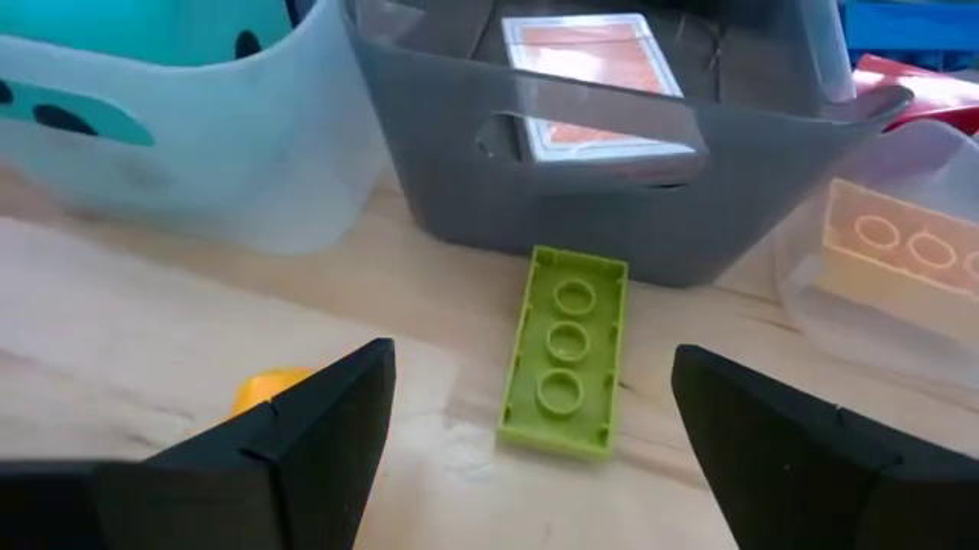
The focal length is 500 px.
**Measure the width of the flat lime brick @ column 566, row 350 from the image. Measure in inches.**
1.3 inches

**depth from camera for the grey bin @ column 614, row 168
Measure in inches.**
5.3 inches

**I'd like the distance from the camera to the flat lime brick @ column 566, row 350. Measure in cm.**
15.5 centimetres

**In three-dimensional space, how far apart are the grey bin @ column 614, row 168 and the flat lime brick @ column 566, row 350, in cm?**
5.7 centimetres

